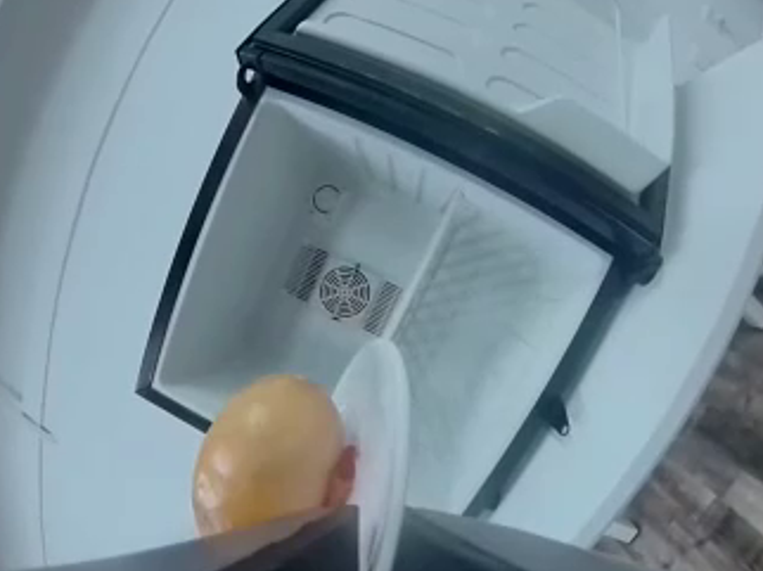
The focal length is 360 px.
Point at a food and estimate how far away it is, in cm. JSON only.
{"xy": [276, 456], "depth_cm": 13.0}
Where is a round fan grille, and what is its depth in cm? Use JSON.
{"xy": [344, 287], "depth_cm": 56.4}
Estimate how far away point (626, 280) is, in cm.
33.9
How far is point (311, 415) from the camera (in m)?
0.142
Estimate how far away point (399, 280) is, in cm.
56.4
